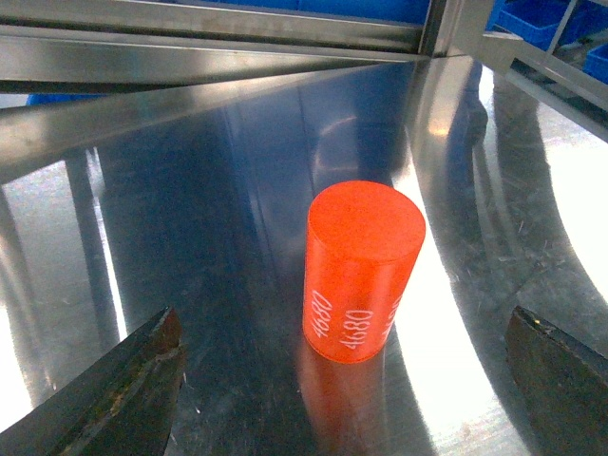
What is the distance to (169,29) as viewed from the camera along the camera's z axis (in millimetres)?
421

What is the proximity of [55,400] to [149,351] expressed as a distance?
0.058 feet

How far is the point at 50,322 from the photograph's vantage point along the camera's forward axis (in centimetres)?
20.4

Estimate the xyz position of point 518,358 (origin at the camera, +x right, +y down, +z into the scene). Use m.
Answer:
(0.051, 0.031, 0.094)

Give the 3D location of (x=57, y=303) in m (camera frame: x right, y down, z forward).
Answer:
(-0.142, 0.038, 0.212)

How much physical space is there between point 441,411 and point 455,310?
0.063 metres

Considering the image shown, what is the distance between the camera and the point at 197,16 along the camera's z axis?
421 millimetres

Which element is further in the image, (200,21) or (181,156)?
(200,21)

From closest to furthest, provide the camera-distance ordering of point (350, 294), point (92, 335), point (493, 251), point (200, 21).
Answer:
1. point (350, 294)
2. point (92, 335)
3. point (493, 251)
4. point (200, 21)

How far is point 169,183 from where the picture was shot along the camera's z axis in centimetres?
29.5

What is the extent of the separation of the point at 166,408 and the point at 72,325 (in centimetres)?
15.0

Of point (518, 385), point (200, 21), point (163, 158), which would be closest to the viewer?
point (518, 385)

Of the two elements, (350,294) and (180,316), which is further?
(180,316)

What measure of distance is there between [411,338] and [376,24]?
1.443ft

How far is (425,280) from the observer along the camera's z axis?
23.7cm

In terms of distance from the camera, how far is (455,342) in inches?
8.14

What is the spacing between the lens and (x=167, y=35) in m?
0.423

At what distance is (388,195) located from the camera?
0.531ft

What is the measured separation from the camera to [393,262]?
139 millimetres

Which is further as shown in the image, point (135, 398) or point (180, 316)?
point (180, 316)

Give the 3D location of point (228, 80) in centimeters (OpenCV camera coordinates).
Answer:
(-9.6, -17.9, 44.1)

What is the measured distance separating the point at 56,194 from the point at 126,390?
0.265m
